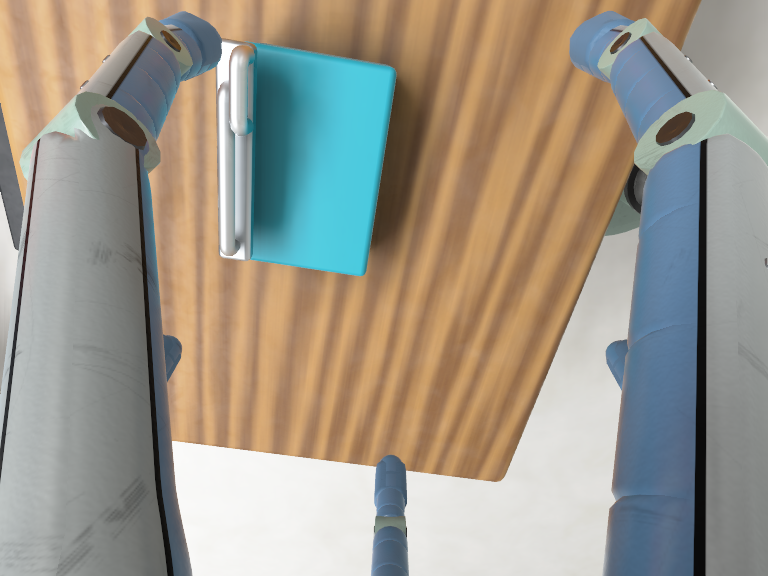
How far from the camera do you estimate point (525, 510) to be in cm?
210.9

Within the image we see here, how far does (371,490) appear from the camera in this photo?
6.779ft

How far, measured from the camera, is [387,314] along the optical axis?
66.9 centimetres

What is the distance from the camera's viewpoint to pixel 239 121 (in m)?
0.397

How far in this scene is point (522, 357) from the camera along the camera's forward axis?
0.700 metres

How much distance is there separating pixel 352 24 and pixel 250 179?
21.1 cm

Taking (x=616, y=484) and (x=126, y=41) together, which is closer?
(x=616, y=484)

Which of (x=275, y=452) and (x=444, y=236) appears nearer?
(x=444, y=236)

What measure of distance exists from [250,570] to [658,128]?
9.426 feet

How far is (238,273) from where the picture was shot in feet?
2.107

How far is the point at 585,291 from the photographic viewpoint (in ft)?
5.130

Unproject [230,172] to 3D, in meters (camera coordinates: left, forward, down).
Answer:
(0.148, 0.429, -0.111)

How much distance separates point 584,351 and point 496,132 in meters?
1.363

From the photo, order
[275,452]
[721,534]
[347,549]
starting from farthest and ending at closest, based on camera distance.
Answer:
[347,549]
[275,452]
[721,534]

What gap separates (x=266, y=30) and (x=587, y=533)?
2.509 m

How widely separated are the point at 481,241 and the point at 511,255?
48 millimetres

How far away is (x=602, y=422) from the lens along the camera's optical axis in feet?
6.048

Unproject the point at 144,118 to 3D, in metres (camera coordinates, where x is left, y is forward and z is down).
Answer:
(0.041, 0.076, -0.029)

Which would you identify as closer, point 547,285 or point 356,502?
point 547,285

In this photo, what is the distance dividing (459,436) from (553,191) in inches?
17.49

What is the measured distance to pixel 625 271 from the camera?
1.525 m

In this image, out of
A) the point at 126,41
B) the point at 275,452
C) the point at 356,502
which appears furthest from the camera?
the point at 356,502

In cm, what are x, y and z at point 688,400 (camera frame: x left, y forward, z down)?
(-2.9, 4.2, 1.1)
